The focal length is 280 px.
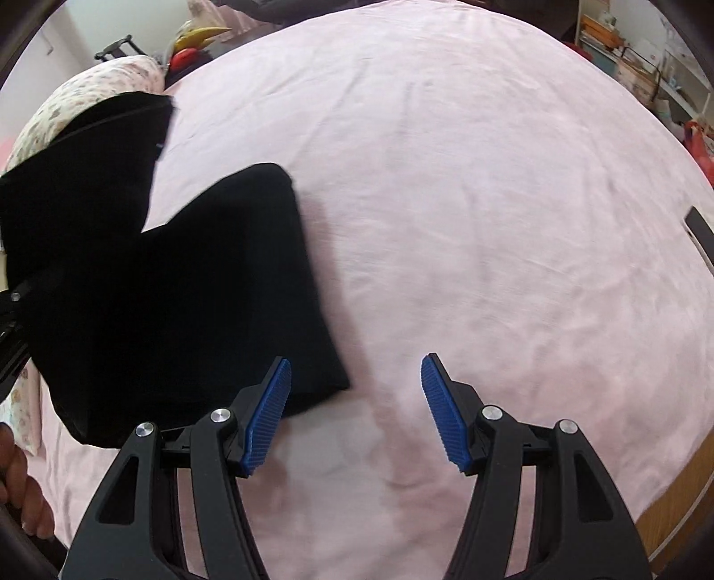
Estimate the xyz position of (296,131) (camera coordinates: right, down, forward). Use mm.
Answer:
(-78, -213, 318)

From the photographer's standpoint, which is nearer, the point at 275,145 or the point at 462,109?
the point at 462,109

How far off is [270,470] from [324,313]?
0.443ft

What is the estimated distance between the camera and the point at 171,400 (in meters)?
0.183

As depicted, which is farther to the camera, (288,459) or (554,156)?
(554,156)

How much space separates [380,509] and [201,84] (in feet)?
3.261

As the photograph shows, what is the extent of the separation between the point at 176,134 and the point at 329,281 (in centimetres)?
54.5

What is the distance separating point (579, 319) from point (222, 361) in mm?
283

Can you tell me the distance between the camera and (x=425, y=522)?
136 mm

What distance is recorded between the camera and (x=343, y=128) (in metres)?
0.299

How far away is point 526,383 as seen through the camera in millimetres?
158

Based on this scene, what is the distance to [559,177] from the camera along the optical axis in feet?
0.685

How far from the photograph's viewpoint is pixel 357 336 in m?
0.198

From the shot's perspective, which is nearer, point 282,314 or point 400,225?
point 282,314

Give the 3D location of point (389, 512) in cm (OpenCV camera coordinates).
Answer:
(2.4, 15.7, 14.6)

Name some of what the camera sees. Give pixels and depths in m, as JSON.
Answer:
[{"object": "pink bedsheet", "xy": [490, 200], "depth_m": 0.217}]

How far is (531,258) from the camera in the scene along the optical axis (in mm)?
189

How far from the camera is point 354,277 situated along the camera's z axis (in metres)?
0.215
